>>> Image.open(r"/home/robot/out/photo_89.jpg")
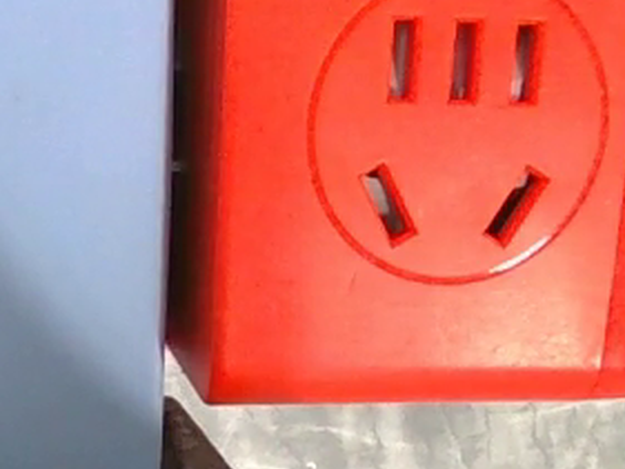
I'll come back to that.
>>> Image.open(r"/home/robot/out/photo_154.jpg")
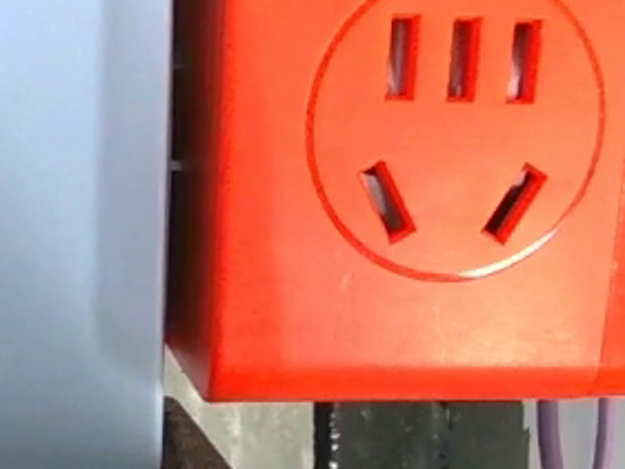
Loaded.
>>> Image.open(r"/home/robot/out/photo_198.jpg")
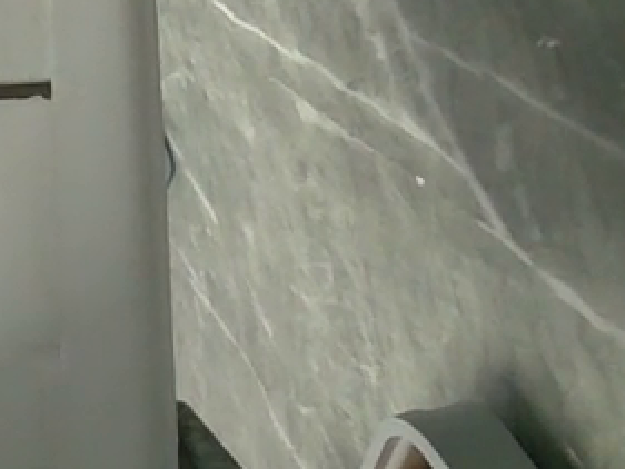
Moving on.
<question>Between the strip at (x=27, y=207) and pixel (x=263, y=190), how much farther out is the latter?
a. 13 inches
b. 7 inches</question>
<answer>b.</answer>
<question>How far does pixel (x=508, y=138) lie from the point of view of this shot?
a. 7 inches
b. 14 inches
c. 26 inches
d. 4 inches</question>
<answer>a.</answer>
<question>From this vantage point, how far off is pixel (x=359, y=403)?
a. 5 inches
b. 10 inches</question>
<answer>b.</answer>
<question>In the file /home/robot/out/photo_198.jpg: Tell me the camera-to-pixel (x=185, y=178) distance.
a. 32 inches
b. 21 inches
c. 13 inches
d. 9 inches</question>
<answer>c.</answer>
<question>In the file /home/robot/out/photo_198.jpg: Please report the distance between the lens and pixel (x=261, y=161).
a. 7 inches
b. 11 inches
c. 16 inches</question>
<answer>b.</answer>
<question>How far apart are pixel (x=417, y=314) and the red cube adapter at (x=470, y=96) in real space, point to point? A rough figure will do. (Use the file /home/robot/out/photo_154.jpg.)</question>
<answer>1 inch</answer>
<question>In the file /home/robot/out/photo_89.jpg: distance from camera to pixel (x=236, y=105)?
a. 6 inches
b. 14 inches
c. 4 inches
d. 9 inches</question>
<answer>c.</answer>
